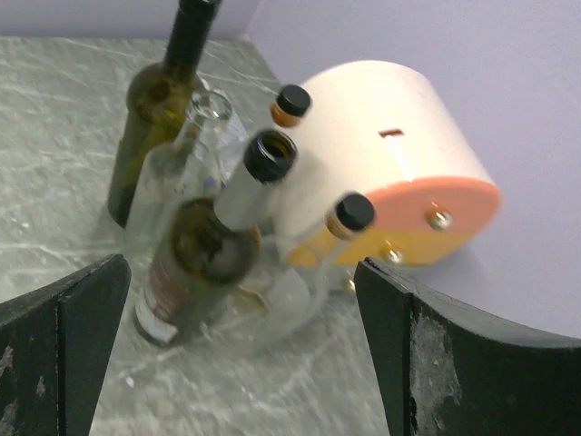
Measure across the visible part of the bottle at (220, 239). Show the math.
True span ≈ 6.9 cm
Edge pixels: (175, 214), (255, 259)
Span in the image = √((255 - 175)² + (259 - 214)²) = 92 px
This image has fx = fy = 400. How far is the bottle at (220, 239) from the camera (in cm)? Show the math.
Depth = focal length × true span / span in the image = 400 × 6.9 / 92 = 30.0 cm
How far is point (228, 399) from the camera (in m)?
0.419
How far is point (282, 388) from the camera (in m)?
0.449
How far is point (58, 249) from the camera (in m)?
0.431
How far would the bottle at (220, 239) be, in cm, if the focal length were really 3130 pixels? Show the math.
Depth = focal length × true span / span in the image = 3130 × 6.9 / 92 = 234.8 cm
